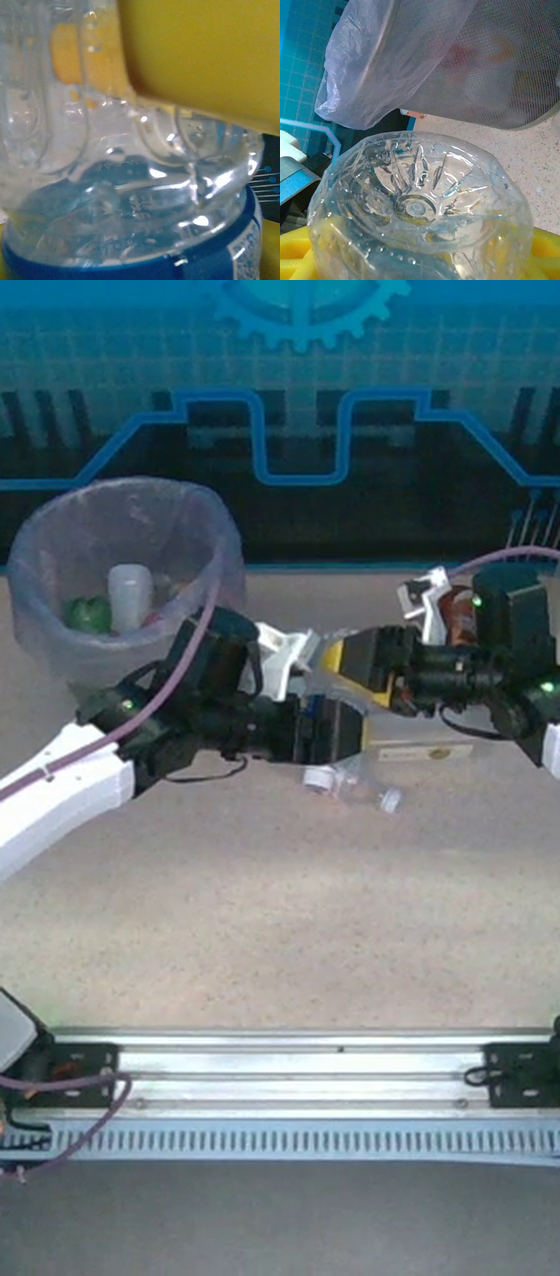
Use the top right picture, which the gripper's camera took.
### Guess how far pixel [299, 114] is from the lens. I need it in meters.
0.641

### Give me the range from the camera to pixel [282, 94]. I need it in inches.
24.1

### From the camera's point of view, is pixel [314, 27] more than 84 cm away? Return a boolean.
false

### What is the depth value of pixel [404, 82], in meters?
0.221

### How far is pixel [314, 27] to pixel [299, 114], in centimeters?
24.3

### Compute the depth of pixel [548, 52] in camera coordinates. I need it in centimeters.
27.4

